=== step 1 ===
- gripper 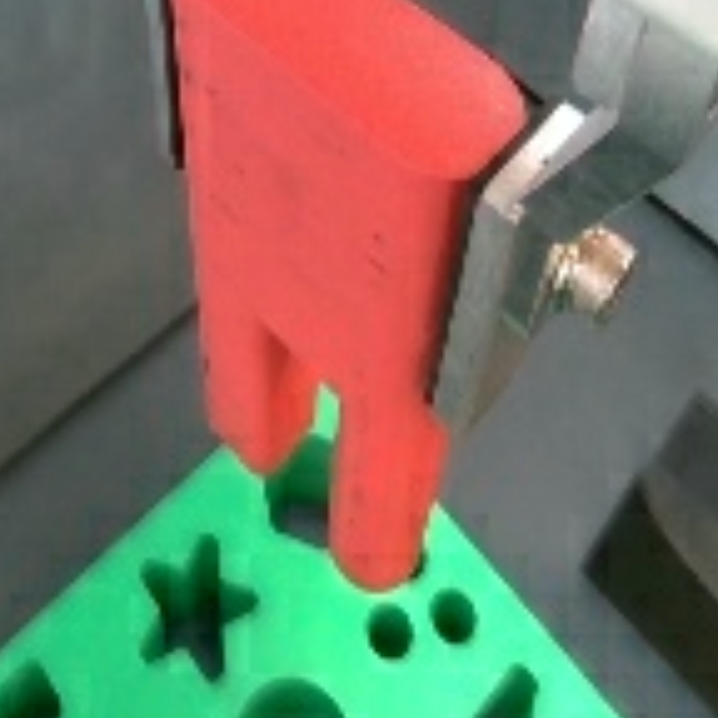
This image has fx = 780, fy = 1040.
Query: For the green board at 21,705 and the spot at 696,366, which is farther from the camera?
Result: the spot at 696,366
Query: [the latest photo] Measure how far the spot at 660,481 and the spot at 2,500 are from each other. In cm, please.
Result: about 38.0 cm
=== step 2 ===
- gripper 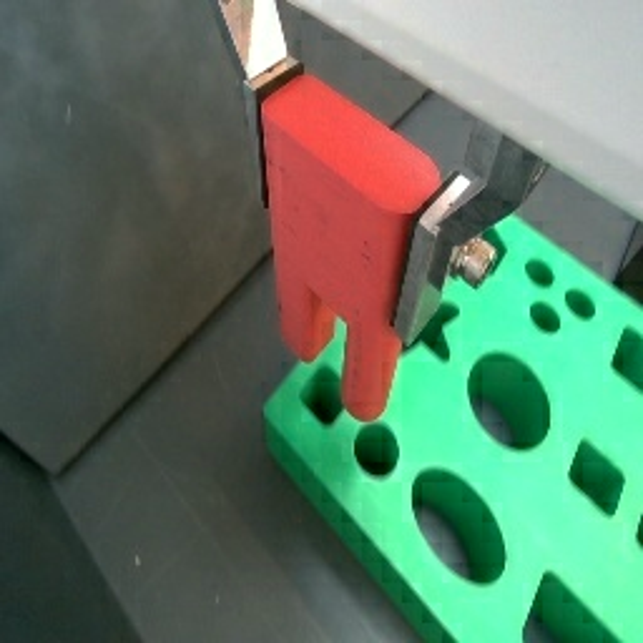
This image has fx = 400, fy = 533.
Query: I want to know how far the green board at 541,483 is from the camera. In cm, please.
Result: about 22.6 cm
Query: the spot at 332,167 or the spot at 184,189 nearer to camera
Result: the spot at 332,167
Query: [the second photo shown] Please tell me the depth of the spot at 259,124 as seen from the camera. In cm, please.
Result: about 13.7 cm
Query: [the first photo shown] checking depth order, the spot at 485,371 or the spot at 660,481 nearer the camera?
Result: the spot at 485,371
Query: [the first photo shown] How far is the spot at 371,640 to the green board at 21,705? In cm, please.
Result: about 16.7 cm
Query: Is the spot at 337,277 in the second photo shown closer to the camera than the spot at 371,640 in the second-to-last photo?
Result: yes
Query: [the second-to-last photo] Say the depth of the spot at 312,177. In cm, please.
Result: about 13.2 cm
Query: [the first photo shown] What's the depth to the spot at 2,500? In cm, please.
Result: about 41.7 cm
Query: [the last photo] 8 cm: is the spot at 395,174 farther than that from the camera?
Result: yes
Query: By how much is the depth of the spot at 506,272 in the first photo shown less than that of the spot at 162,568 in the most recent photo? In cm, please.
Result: 12.9 cm
